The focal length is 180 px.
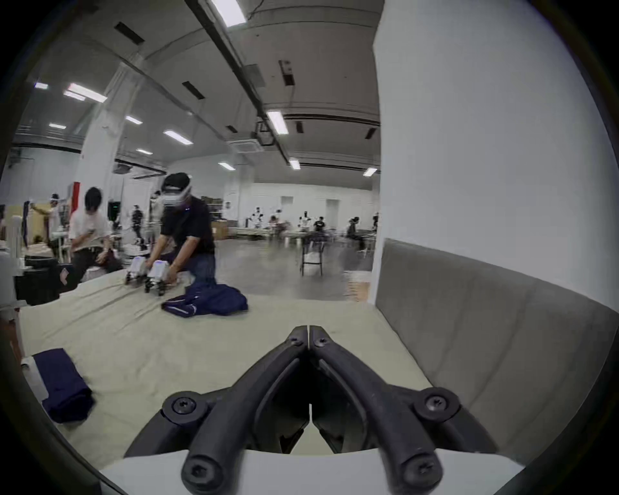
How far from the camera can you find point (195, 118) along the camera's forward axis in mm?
4286

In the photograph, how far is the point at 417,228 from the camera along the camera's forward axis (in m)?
0.793

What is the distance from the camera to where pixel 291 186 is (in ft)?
28.557

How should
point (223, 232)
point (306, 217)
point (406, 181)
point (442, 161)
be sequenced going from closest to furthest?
point (442, 161) → point (406, 181) → point (223, 232) → point (306, 217)

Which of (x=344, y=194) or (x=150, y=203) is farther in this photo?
(x=344, y=194)

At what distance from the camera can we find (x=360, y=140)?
783.5 cm

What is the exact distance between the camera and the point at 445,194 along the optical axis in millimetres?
555

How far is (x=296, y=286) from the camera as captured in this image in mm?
2580

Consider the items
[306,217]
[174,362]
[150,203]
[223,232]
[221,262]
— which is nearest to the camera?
[174,362]

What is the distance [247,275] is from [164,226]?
187.0 centimetres

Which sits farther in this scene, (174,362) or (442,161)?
(442,161)

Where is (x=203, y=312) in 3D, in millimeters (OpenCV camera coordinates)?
(-472, 289, 702)

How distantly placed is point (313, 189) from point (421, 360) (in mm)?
8869

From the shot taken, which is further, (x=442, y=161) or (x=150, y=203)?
(x=150, y=203)

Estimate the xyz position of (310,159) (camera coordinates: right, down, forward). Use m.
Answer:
(0.037, -4.702, 9.011)

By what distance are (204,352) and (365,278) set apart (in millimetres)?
3013

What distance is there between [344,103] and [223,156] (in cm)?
702.9

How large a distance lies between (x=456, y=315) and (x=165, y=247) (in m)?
1.735

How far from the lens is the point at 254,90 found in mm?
2985

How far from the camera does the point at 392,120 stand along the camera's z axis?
103.8 cm

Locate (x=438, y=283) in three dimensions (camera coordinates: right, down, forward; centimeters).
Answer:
(38.7, 10.7, 45.9)

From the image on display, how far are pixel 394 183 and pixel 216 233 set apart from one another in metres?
7.592

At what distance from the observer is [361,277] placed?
3190 mm
